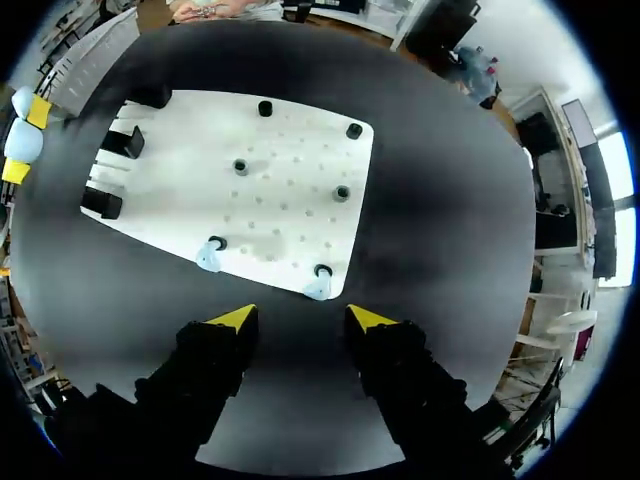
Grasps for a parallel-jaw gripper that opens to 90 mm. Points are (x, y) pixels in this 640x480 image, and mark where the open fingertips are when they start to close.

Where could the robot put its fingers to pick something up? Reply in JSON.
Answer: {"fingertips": [[299, 268], [342, 297]]}

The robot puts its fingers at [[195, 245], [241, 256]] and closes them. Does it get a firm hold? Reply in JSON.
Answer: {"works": true}

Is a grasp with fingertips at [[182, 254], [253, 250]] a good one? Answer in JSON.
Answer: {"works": true}

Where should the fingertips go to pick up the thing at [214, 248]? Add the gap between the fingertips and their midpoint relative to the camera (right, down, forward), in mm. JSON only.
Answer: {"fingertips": [[195, 252], [239, 251]], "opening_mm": 35, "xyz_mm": [-67, 14, 144]}

